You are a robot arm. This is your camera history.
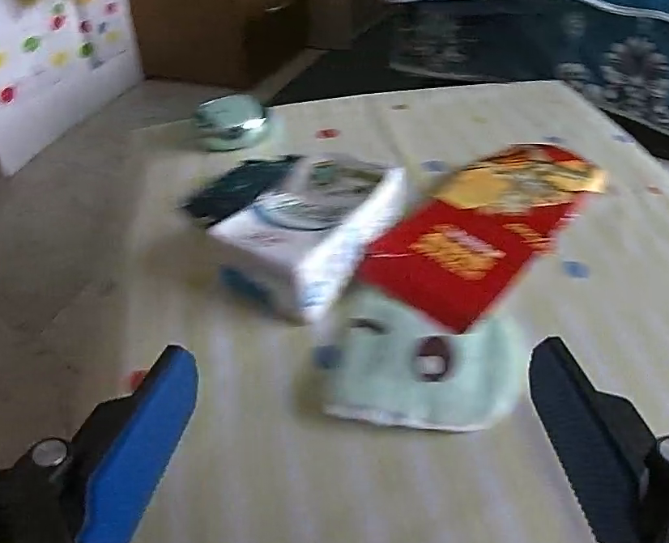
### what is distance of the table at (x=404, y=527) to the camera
0.185 meters

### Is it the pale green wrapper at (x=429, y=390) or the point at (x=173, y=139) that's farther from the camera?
the point at (x=173, y=139)

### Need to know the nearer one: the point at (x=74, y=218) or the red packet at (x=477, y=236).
the red packet at (x=477, y=236)

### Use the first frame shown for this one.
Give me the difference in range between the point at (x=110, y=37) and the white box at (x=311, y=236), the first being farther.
1.054 meters

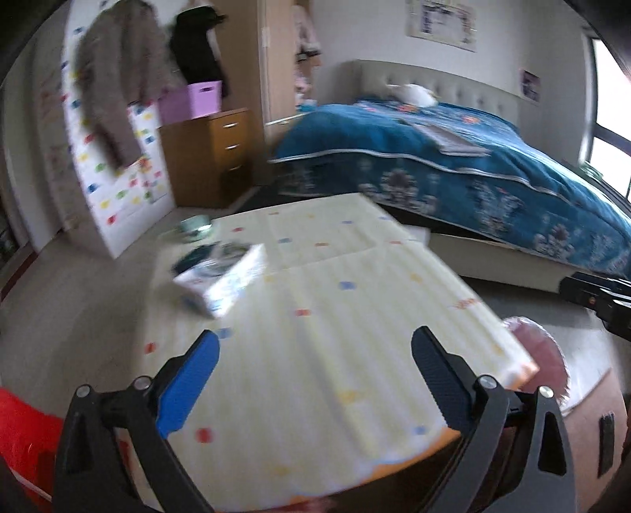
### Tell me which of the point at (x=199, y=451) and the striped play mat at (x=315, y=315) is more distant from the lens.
the striped play mat at (x=315, y=315)

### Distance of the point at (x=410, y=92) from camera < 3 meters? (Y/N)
Y

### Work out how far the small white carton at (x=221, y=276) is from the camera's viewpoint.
0.260 meters

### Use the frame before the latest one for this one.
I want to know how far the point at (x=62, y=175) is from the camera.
1.154 meters

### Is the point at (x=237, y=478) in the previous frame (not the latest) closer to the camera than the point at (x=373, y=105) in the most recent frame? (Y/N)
Y

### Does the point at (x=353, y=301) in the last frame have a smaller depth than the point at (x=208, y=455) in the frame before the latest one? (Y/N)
N

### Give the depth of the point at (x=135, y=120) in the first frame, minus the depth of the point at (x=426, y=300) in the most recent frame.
1.044 meters

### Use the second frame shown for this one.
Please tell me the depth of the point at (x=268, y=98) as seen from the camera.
1.293 meters

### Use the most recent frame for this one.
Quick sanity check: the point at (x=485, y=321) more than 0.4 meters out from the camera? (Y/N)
N

